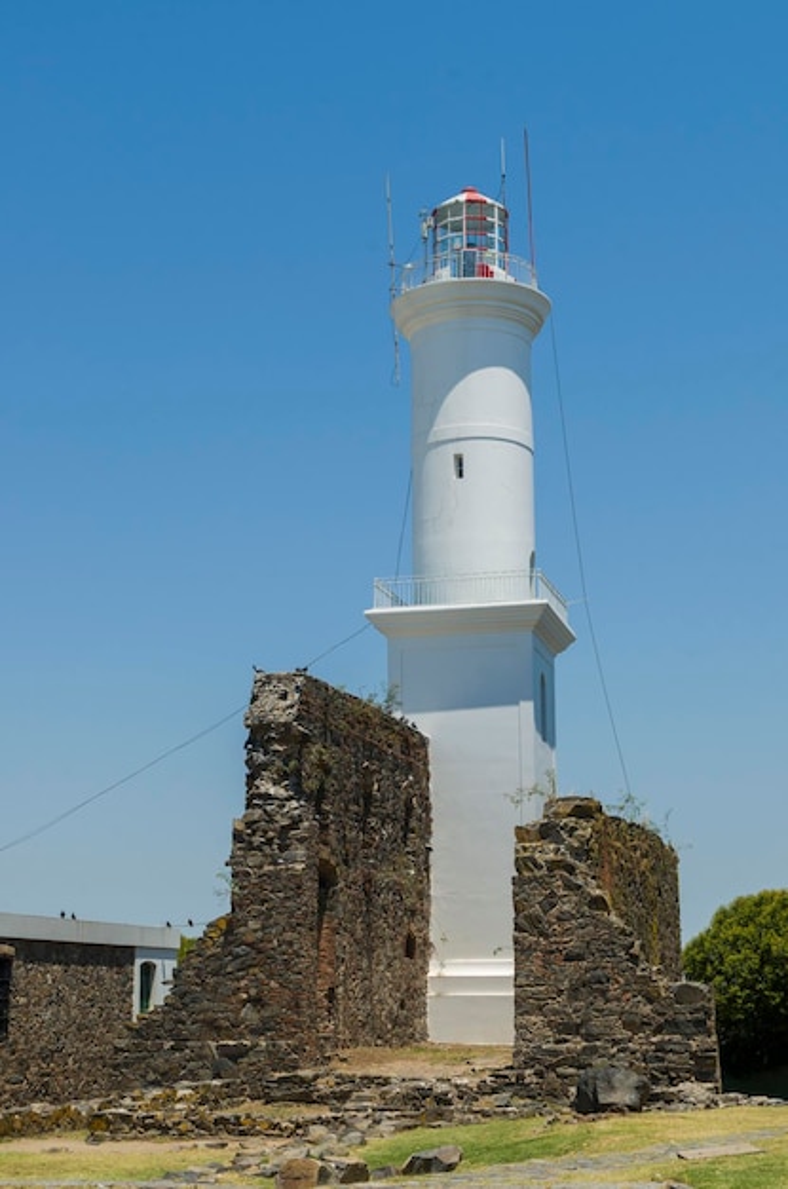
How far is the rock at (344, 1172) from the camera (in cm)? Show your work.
Edges: (318, 1174), (369, 1172)
Physical span ≈ 39.0 cm
Apparent span = √((369 − 318)² + (1174 − 1172)²) = 51 px
Focal length ≈ 1700 px
Depth = focal length × physical span / apparent span = 1700 × 39.0 / 51 = 1300.0 cm
